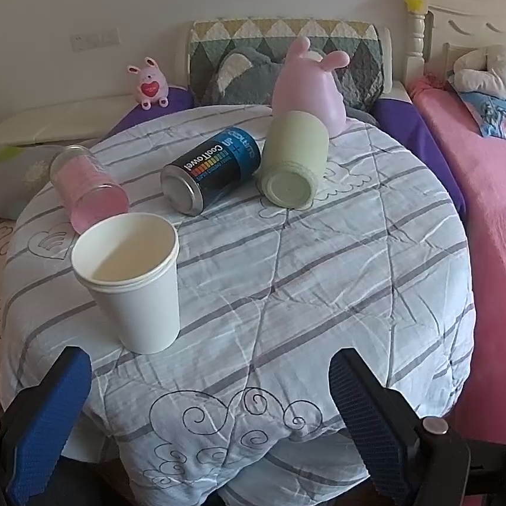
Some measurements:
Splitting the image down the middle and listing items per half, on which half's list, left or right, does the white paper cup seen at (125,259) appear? left
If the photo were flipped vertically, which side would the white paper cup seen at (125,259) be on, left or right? left
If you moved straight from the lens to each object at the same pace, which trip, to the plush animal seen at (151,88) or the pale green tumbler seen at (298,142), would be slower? the plush animal
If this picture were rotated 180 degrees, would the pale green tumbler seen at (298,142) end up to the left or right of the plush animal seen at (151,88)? left
